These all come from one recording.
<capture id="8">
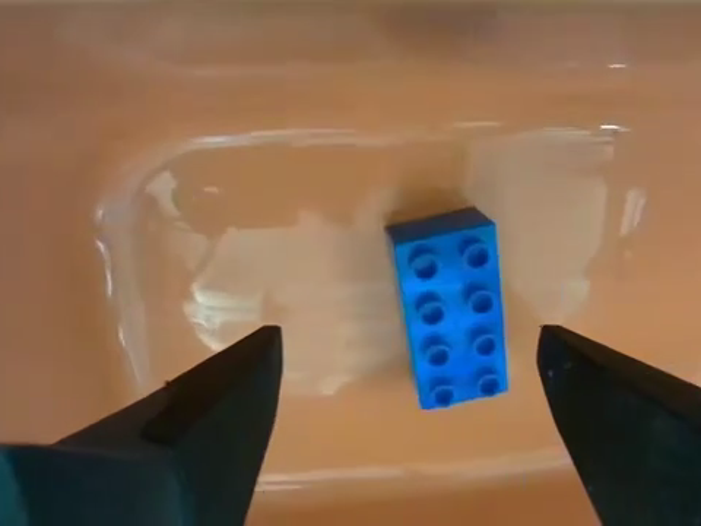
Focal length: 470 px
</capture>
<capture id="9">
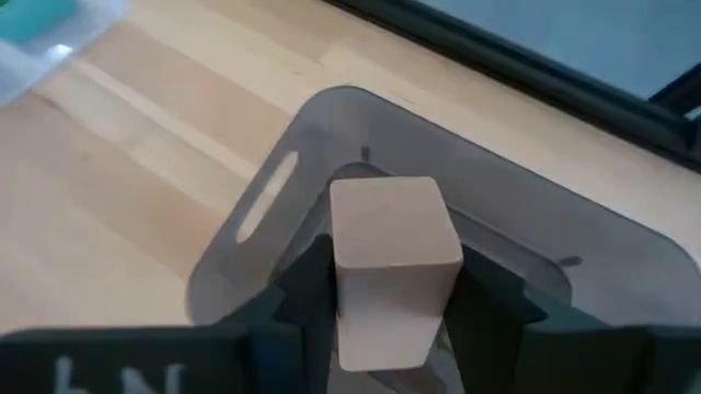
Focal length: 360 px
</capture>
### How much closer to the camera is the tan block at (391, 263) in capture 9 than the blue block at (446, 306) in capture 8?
0.081m.

